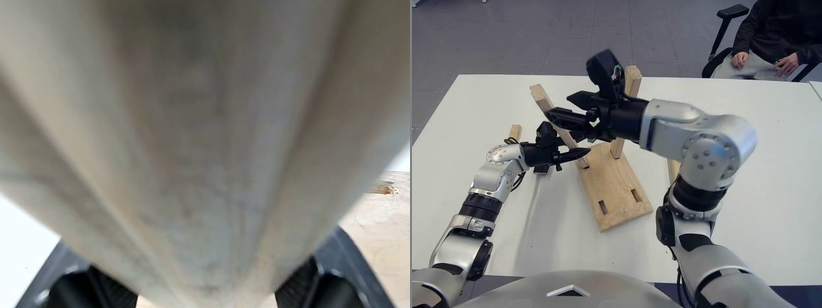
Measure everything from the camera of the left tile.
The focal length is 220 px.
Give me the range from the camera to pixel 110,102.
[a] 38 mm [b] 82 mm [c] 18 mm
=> a
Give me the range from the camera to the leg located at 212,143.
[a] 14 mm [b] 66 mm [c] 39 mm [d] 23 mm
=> c
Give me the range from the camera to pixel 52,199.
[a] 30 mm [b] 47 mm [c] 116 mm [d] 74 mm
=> b
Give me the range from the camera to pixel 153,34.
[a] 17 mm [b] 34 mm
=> b
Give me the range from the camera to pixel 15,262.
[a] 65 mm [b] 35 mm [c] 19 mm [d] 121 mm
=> d
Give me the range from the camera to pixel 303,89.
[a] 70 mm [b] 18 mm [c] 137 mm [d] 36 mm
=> d
